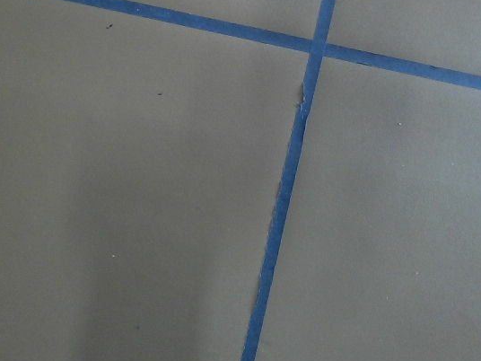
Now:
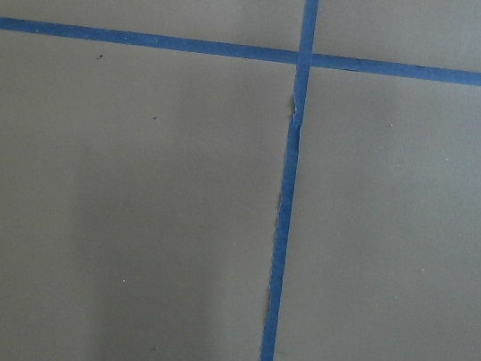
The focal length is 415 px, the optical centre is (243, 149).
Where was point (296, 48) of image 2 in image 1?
[311, 37]
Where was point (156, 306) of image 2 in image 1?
[144, 285]
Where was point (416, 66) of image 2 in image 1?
[431, 67]
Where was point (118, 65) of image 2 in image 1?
[128, 36]
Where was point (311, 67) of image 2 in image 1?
[324, 57]
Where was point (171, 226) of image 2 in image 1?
[167, 206]
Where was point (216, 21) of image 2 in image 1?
[232, 1]
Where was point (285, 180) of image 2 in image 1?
[287, 170]
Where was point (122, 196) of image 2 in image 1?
[120, 170]
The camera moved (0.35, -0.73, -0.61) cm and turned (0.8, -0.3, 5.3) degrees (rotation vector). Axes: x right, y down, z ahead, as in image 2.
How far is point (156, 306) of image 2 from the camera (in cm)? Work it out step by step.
Same point in image 1: (144, 285)
Lens distortion: small
Without the rotation = (144, 285) rotated by (-0.8, 0.3, -5.3) degrees = (159, 300)
Shift in y = 300 − 306 = -6 px, too small to triangulate
Depth by eye ≈ 32.3 cm
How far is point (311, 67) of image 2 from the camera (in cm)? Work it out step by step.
Same point in image 1: (324, 57)
Lens distortion: small
Without the rotation = (324, 57) rotated by (-0.8, 0.3, -5.3) degrees = (317, 56)
Shift in y = 56 − 67 = -11 px
Pixels from centre = 56 − 149 = -93 px
Depth = (focal length × move down − pixels from centre × move ahead) / shift = (415 × (-0.73) − (-93) × (-0.61)) / (-11) = (-302.95 − 56.73) / (-11) = -359.68 / (-11) = 32.7 cm
